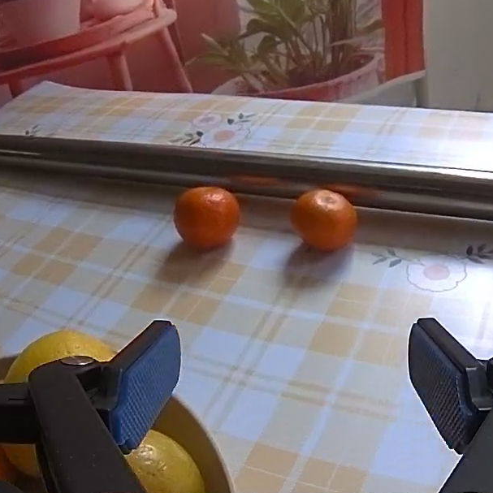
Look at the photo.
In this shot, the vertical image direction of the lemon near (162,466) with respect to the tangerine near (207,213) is down.
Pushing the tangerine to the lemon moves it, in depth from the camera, closer
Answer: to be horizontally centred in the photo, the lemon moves right.
